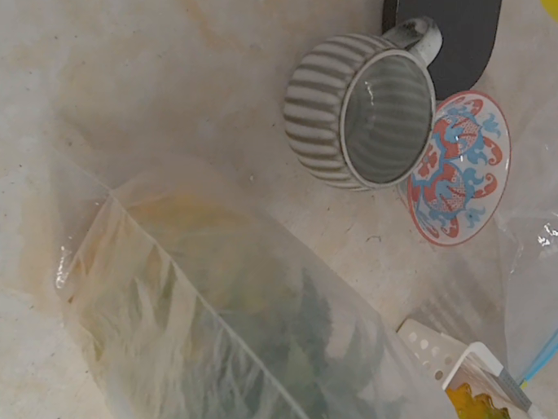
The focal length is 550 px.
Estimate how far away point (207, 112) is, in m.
0.37
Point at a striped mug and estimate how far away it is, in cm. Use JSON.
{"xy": [340, 83], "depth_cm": 33.9}
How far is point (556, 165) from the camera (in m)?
0.62
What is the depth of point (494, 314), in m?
0.62
